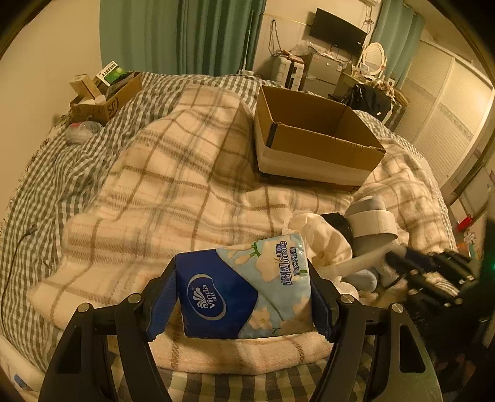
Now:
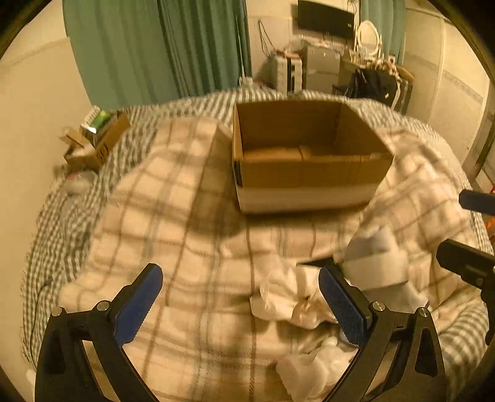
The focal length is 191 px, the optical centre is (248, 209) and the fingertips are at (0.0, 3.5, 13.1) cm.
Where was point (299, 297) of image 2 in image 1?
[316, 250]
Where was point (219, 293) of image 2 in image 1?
[244, 233]
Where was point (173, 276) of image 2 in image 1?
[199, 214]
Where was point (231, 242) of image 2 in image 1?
[251, 194]
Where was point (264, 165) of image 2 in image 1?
[294, 130]
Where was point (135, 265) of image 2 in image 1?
[155, 203]
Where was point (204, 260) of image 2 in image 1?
[227, 206]
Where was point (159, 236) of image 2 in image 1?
[185, 179]
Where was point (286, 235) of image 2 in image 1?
[297, 197]
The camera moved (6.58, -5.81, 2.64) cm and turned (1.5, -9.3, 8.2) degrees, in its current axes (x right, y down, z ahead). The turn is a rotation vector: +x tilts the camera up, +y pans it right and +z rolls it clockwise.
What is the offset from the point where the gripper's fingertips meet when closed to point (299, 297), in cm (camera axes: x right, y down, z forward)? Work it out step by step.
Same point in image 1: (316, 250)
Lens distortion: too large to triangulate
Depth ≈ 15.8 cm
Right of the camera ≈ 4.8 cm
Down from the camera ≈ 8.2 cm
From the fingertips = (right, down, depth) - fingertips = (4.8, 8.2, 15.8) - (0.0, 3.5, 13.1) = (4.8, 4.7, 2.7) cm
Between the fingers? no
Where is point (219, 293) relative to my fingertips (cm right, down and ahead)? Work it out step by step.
Same point in image 1: (244, 233)
Lens distortion: small
Corrected for the turn = (244, 233) rotated by (-1.5, 9.3, -8.2) degrees = (279, 236)
Shift in x = 279 - 219 = 60 px
Pixels from centre = 279 - 248 = 31 px
Depth = (focal length · move right - pixels from centre · move ahead) / shift = (191 · 6.58 - 31 · 2.64) / 60 = (1256.78 - 81.84) / 60 = 1174.94 / 60 = 19.6 cm
Right of the camera ≈ -3.2 cm
Down from the camera ≈ 9.5 cm
From the fingertips = (right, down, depth) - fingertips = (-3.2, 9.5, 19.6) - (0.0, 3.5, 13.1) = (-3.2, 6.0, 6.5) cm
Between the fingers? no
